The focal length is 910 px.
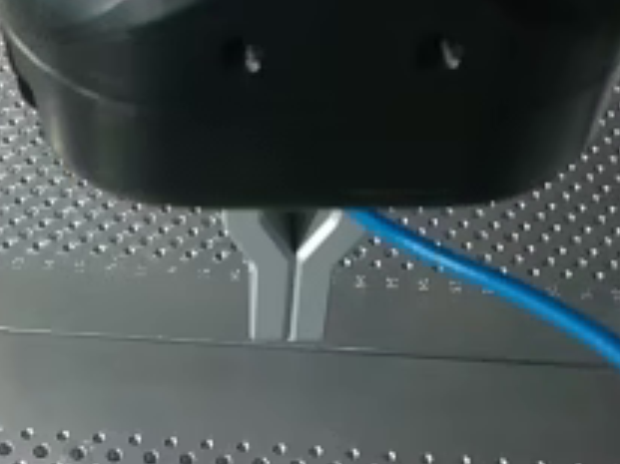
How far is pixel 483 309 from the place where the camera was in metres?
0.575

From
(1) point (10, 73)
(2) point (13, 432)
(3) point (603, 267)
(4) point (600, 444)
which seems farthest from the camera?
(1) point (10, 73)

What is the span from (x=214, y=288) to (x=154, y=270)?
41 mm

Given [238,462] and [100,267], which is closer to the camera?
[238,462]

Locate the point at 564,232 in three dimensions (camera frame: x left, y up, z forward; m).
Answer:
(-0.168, -0.001, 0.627)

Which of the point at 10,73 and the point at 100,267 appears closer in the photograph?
the point at 100,267

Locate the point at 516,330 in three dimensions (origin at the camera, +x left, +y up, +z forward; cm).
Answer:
(-12.5, -6.0, 56.6)

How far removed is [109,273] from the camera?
56.7 cm

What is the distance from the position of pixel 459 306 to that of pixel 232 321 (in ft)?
0.466

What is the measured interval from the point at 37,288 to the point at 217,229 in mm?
124

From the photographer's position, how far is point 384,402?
0.521 metres

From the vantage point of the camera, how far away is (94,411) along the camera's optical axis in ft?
1.633

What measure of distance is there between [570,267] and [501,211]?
6.0cm

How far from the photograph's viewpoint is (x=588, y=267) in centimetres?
60.7

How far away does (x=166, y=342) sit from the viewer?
1.755 feet

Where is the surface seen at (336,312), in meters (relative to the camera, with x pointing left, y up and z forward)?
(-0.017, -0.050, 0.563)

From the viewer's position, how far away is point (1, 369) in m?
0.510

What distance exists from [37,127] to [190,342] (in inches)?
8.90

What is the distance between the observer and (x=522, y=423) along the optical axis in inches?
20.51

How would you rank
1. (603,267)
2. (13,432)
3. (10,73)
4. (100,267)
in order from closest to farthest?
(13,432) < (100,267) < (603,267) < (10,73)

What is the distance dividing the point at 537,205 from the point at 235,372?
250mm

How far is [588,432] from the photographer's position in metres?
0.521

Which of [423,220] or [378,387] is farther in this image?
[423,220]
